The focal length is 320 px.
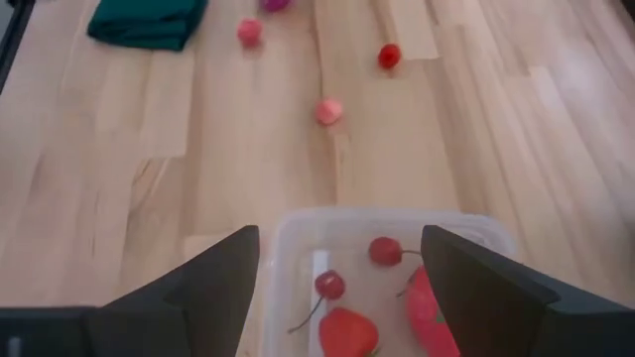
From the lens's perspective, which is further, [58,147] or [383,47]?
[383,47]

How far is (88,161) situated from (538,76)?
473 mm

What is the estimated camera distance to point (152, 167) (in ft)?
0.983

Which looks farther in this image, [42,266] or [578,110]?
[578,110]

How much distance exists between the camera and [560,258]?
273 mm

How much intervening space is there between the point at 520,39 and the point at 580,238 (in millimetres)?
238

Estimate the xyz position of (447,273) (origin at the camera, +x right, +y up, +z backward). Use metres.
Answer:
(0.037, -0.026, -0.089)

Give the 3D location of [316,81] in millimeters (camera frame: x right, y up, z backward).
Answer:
(1, 106, -343)

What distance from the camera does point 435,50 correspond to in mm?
365

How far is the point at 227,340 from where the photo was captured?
7.8cm

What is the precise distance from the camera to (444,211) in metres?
0.288

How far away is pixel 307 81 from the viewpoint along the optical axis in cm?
34.3

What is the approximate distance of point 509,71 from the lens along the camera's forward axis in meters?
0.355

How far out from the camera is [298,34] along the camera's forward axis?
370 millimetres

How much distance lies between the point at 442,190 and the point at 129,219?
0.280 meters

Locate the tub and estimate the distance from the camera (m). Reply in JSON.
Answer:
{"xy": [382, 230], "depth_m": 0.280}

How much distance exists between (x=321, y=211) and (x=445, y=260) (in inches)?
7.78

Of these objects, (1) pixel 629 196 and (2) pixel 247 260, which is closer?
(2) pixel 247 260
